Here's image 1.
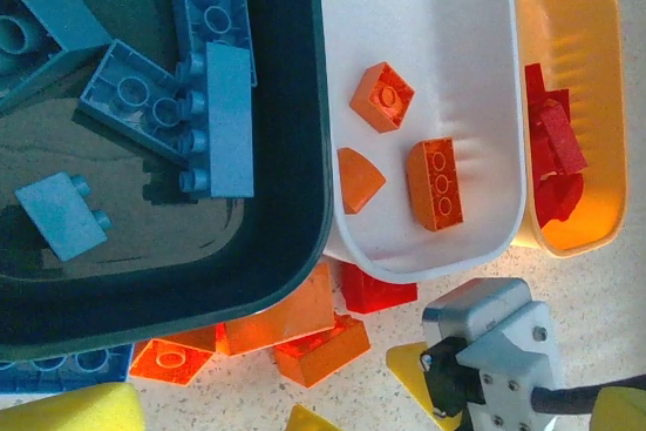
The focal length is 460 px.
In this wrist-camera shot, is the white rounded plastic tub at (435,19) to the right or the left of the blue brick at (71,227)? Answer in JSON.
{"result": "right"}
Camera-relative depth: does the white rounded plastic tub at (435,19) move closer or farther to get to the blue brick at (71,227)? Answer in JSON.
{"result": "closer"}
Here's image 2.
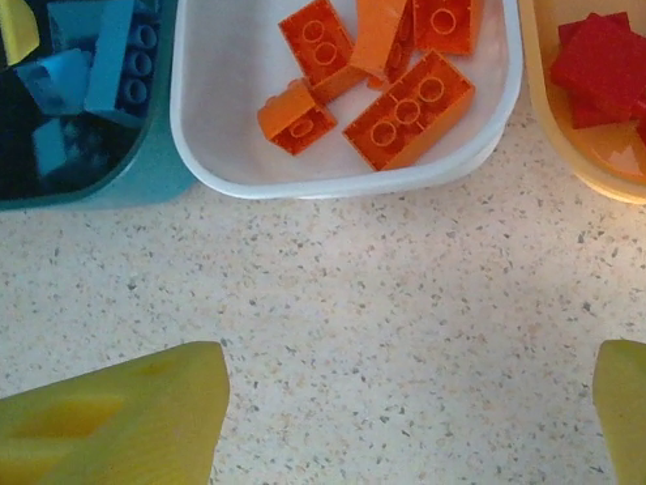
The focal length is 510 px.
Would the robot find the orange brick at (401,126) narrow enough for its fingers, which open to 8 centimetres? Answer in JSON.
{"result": true}
